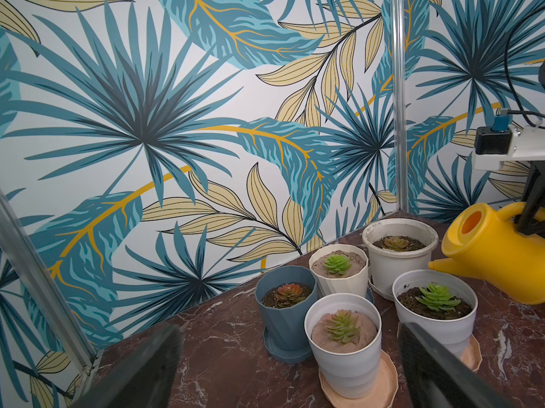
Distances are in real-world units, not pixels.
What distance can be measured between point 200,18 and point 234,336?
2.484 ft

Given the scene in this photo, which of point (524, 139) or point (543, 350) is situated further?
point (543, 350)

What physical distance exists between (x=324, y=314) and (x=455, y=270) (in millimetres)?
243

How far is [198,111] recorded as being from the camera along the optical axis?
64.3cm

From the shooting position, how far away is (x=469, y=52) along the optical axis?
64.3 cm

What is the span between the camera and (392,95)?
0.889 metres

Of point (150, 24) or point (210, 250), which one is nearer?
point (150, 24)

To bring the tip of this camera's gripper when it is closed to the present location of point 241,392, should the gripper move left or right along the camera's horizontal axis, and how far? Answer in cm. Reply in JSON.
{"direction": "left", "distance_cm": 6.4}

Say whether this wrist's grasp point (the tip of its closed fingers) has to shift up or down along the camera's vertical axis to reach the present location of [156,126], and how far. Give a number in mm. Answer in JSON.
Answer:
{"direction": "up", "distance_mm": 237}

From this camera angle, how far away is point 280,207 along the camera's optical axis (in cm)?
79.4

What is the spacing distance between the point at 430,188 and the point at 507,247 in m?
0.670

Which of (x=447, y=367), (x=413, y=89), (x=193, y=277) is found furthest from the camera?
(x=413, y=89)

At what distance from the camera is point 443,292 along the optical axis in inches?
15.34

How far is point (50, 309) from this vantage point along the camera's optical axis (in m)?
0.581

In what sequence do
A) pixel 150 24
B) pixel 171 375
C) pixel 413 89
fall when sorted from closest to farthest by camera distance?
pixel 171 375
pixel 150 24
pixel 413 89

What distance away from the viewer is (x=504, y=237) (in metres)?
0.295

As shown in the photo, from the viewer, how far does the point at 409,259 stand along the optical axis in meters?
0.480

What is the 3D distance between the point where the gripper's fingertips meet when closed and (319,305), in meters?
0.380

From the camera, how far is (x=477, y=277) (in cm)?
34.7

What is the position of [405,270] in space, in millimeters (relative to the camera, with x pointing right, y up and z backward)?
(302, -140, -495)

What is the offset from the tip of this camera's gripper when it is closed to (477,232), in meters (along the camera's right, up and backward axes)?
(0.286, 0.012, -0.210)

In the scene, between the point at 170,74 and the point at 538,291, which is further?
the point at 170,74

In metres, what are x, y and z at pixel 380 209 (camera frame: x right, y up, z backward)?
(0.483, -0.022, -0.983)

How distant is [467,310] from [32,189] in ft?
2.953

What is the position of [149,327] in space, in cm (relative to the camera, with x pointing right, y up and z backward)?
(-34.6, -33.0, -67.9)

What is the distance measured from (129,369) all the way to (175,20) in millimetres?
725

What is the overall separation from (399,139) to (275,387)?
3.044 ft
